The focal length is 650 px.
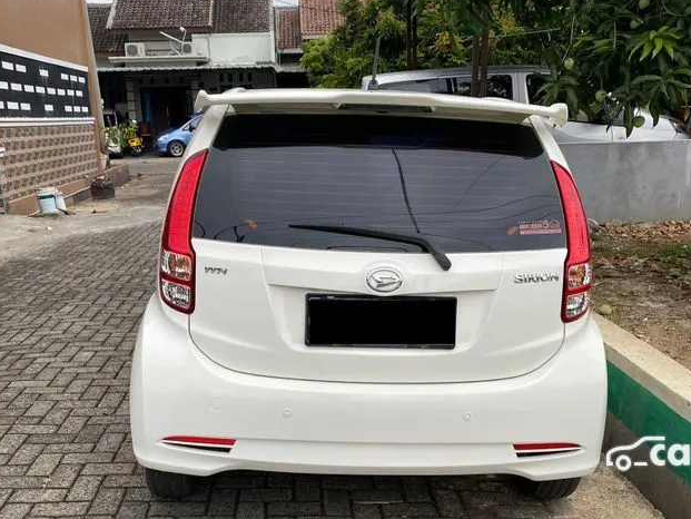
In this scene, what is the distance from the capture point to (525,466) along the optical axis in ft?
7.32

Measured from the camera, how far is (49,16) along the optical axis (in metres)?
11.6

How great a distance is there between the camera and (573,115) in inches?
143

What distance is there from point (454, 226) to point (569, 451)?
0.87 meters

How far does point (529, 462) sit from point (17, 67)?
1039cm

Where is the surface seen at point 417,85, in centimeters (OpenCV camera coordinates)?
(84, -201, 738)

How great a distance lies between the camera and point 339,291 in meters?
2.06

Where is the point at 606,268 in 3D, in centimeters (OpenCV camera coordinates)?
(199, 7, 494)

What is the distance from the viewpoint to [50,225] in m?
9.19

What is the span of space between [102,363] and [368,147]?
101 inches

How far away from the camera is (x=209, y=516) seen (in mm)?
2538

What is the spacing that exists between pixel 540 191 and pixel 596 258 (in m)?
3.35

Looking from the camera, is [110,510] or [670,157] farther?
[670,157]

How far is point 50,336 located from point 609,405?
354 cm

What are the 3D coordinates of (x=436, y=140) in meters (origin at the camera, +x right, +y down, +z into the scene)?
(0.32, -0.42, 2.26)

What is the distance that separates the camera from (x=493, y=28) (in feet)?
18.0

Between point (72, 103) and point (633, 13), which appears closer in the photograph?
point (633, 13)

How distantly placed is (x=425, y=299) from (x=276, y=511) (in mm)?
1106

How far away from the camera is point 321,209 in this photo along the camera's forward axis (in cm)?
214

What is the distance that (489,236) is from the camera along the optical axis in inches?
84.2

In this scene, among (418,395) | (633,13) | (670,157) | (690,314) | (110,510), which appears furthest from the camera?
(670,157)

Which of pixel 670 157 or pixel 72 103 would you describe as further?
pixel 72 103

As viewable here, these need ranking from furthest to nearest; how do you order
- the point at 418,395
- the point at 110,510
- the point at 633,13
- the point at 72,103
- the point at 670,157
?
the point at 72,103 > the point at 670,157 > the point at 633,13 > the point at 110,510 > the point at 418,395
